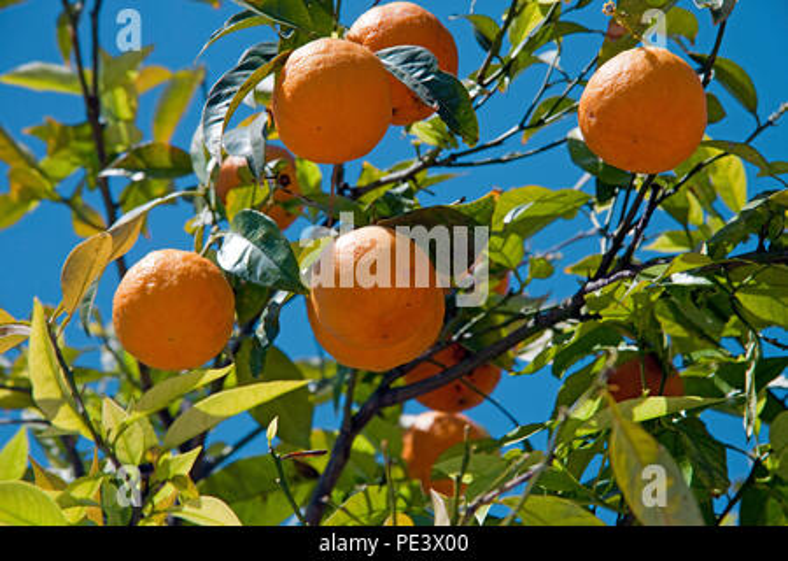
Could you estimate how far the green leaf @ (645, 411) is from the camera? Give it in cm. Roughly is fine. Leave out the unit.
76
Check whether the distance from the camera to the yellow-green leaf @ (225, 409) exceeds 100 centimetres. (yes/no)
No
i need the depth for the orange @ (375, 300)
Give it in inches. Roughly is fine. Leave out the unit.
32
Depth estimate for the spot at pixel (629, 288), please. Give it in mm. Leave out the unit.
902
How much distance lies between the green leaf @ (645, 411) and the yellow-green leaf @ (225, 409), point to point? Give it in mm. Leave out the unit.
213
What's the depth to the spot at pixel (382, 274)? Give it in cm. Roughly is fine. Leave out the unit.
82
